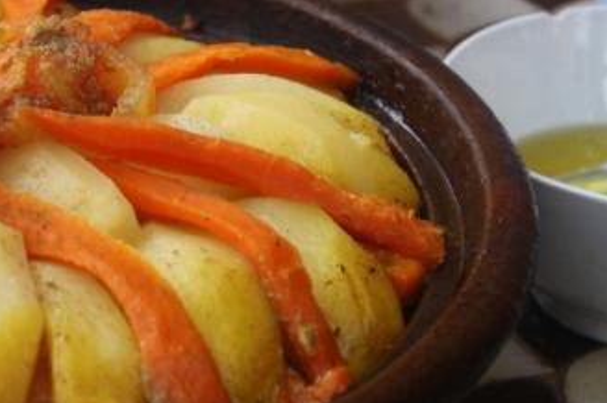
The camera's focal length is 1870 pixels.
Prompt: Give the 3D distance separating the cooked potato located at (306, 141) and the carrot slice located at (247, 174). Round it.
Response: My estimate is 3 centimetres.

Prompt: Give me the depth of the carrot slice located at (247, 174). Round it.
Response: Somewhere near 52 centimetres.

